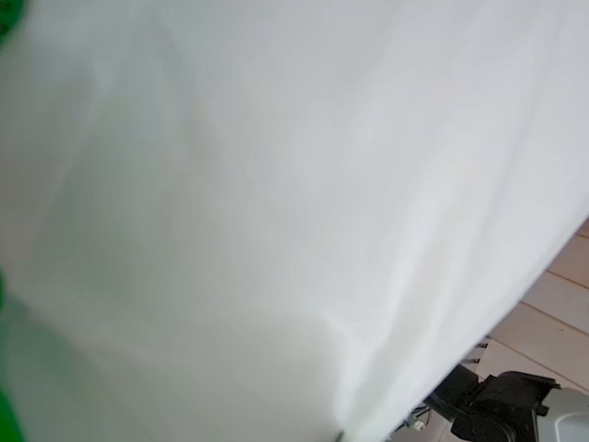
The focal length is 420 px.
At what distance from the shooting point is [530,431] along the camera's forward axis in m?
0.46

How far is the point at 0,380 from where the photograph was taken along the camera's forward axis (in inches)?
3.19

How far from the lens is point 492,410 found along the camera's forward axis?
482 mm

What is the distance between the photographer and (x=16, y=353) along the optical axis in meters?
0.08

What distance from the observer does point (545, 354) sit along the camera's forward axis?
76.7 cm

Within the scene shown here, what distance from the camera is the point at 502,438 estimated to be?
468 millimetres

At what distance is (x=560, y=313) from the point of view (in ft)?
2.49
